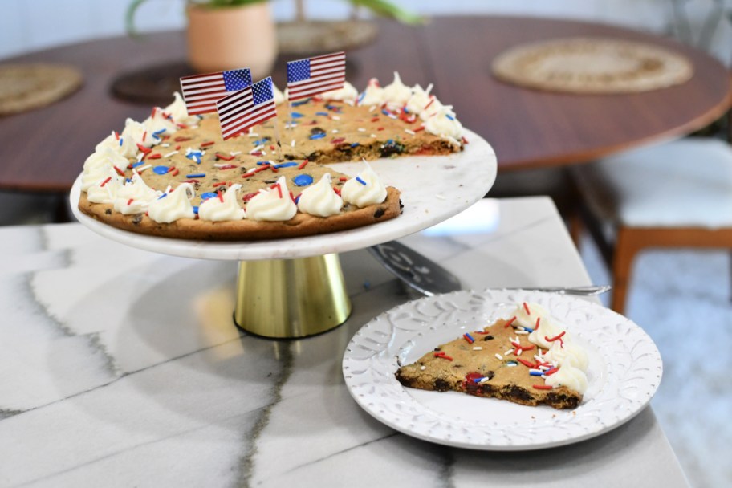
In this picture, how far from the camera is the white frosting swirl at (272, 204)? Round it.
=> 0.88 meters
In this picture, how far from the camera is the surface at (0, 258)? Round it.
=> 1.16 meters
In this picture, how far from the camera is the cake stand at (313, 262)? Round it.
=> 0.98 meters
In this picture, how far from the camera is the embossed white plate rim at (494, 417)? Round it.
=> 0.85 meters
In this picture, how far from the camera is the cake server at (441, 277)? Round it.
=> 1.06 meters
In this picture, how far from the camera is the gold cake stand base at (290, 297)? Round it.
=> 0.98 meters
